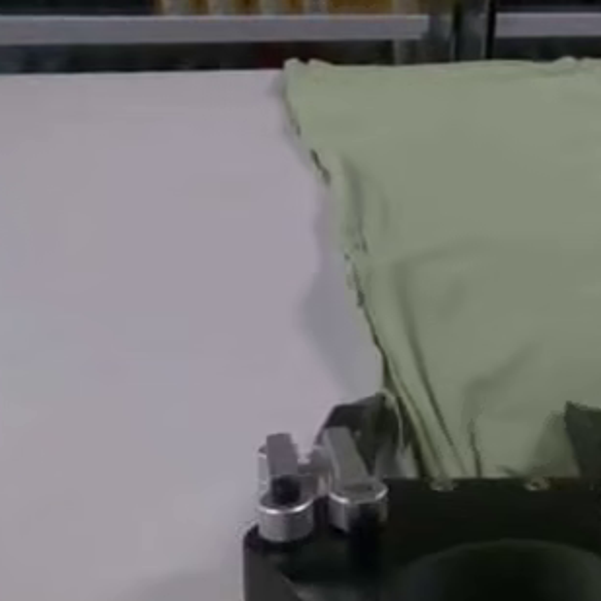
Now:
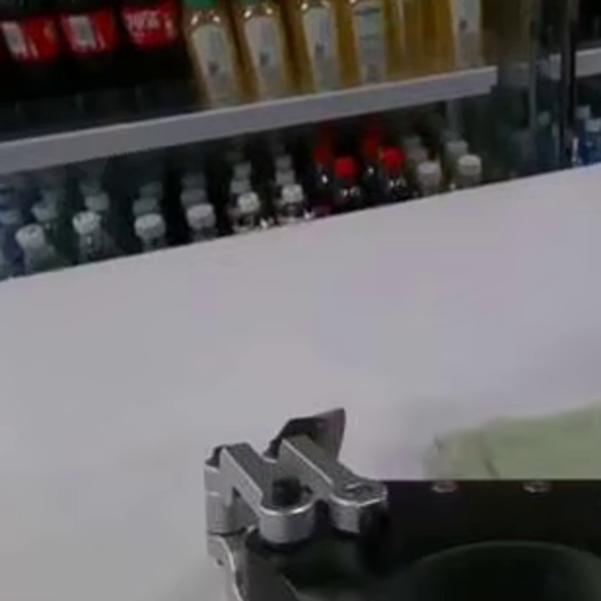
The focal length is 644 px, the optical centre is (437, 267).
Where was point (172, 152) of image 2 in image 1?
[126, 52]
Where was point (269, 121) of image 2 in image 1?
[216, 34]
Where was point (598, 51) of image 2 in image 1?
[520, 16]
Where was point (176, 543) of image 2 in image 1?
[32, 211]
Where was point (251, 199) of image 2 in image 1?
hidden
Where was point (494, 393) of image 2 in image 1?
[288, 171]
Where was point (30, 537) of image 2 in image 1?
out of view
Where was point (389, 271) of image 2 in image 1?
[249, 107]
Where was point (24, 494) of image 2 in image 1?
out of view
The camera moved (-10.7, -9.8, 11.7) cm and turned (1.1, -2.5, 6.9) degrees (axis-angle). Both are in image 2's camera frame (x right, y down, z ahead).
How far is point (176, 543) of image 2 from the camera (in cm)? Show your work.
Match in image 1: (32, 211)
Lens distortion: small
Corrected for the turn = (32, 211) rotated by (-1.1, 2.5, -6.9) degrees = (68, 271)
Disparity in y = 271 - 543 = -272 px
Pixels from centre = 271 - 267 = 4 px
Depth = (focal length × move down - pixels from centre × move ahead) / disparity = (644 × (-9.8) - 4 × 11.7) / (-272) = (-6311.2 - 46.8) / (-272) = -6358 / (-272) = 23.4 cm
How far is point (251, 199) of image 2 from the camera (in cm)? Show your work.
Match in image 1: hidden, so can't triangulate
Depth ≈ 95.7 cm
